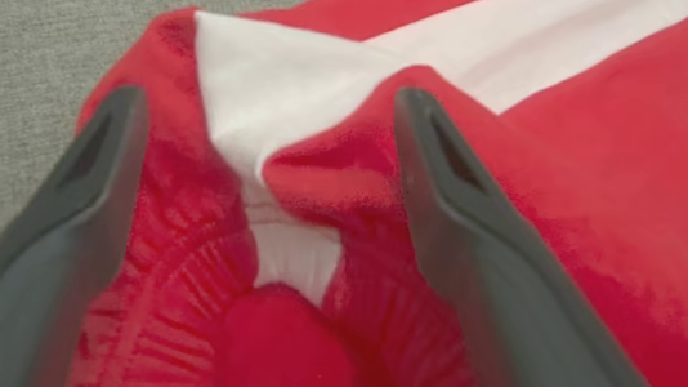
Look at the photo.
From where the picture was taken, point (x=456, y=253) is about 8.6 cm away.
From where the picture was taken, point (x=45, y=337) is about 6.8 cm away.
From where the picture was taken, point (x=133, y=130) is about 9.0 cm away.
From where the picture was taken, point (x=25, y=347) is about 6.5 cm away.
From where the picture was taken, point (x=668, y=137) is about 18.3 cm away.
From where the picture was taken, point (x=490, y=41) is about 17.4 cm away.
